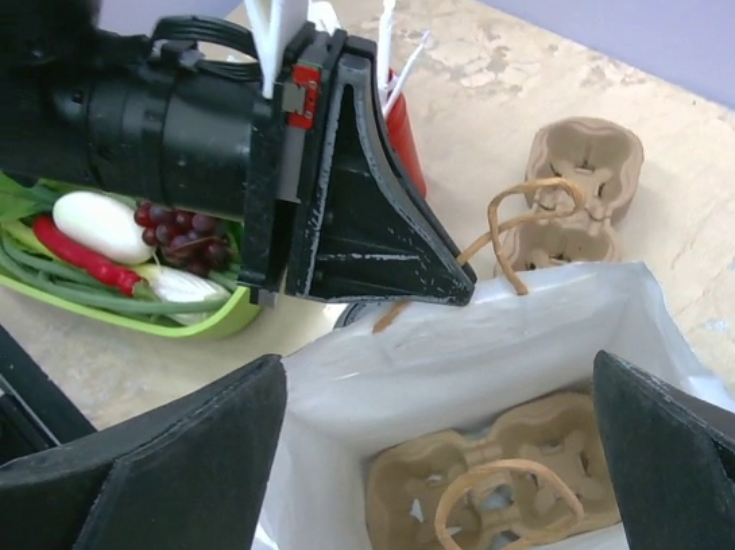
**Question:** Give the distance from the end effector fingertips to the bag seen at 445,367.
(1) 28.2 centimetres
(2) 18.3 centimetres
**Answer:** (2)

